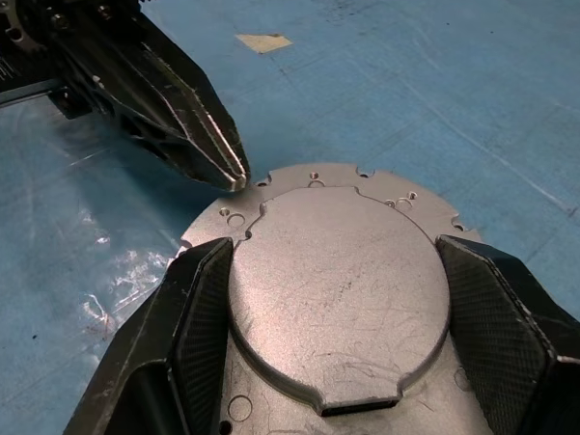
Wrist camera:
Could you estimate how far the lid at (336,280) is from the camera, in centimetres?
Answer: 9.3
Report the depth value at pixel (211,100). (Unit: centimetres)
Answer: 11.5
Pick the nearer of pixel (442,209) and pixel (185,320).
Answer: pixel (185,320)
Quick one: depth of pixel (68,131), in centimetres?
Answer: 18.5
Checking: how far is pixel (170,309) from my camera right now, in centimetres?
Answer: 7.0
